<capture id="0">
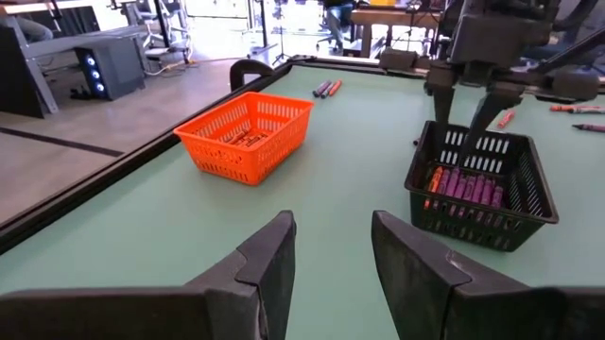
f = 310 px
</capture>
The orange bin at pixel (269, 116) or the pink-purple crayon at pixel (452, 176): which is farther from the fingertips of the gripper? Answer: the orange bin
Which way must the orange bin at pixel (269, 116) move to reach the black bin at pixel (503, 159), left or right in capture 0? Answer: right
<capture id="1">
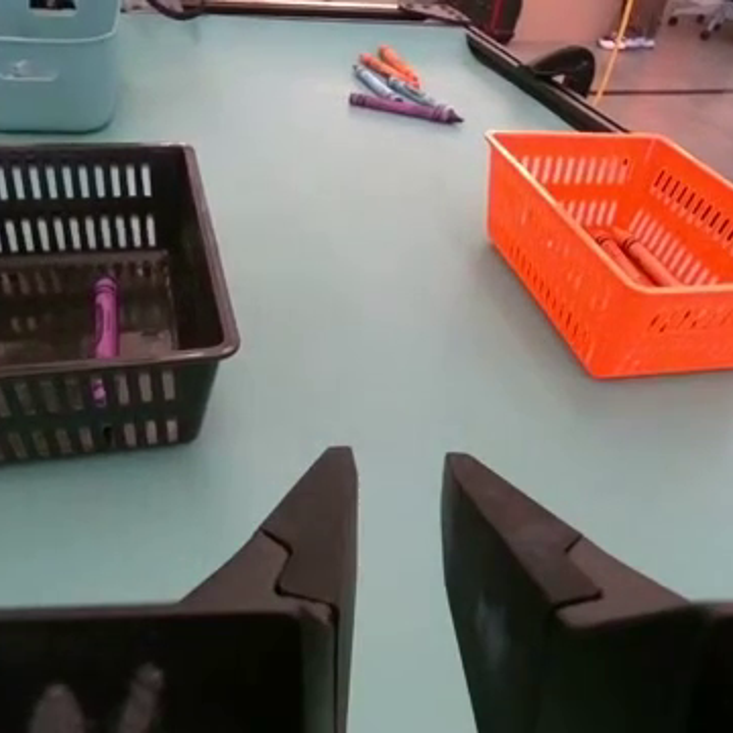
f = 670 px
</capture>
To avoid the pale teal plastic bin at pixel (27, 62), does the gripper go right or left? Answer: right
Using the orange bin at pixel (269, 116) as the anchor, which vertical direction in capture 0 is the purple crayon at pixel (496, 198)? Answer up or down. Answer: down
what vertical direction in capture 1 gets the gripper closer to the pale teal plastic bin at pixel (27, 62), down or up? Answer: up
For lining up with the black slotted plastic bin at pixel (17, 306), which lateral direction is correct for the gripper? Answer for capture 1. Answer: left
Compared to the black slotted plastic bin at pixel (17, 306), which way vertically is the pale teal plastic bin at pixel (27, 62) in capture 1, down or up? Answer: up
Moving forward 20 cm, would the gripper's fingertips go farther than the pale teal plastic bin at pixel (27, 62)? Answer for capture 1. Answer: no
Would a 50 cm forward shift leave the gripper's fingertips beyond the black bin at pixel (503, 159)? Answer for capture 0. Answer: yes
